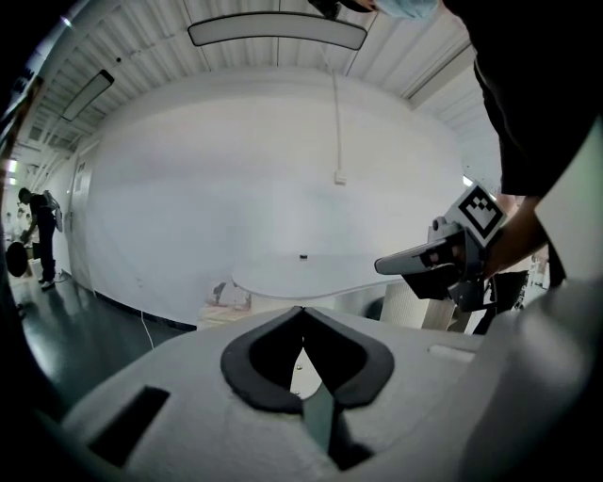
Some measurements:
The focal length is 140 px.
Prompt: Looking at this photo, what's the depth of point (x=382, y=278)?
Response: 54.2 centimeters

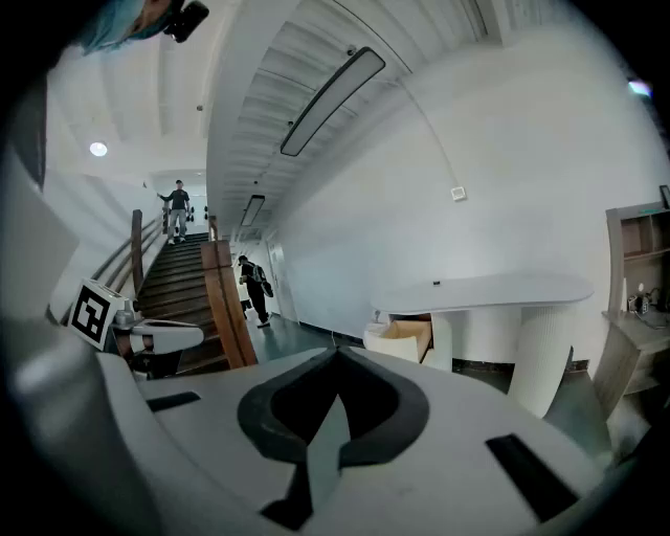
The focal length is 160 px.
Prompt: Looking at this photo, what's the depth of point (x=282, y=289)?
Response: 330.0 centimeters

